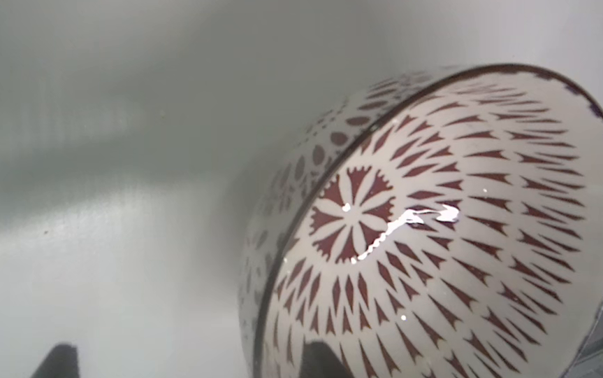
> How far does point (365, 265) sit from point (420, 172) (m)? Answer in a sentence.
Point (365, 265) lies at a distance from point (420, 172) of about 0.036 meters.
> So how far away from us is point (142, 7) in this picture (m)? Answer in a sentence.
The photo places point (142, 7) at a depth of 0.118 meters.
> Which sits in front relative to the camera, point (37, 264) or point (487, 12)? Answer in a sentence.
Comparing point (37, 264) with point (487, 12), the nearer to the camera is point (37, 264).
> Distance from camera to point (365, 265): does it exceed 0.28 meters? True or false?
false
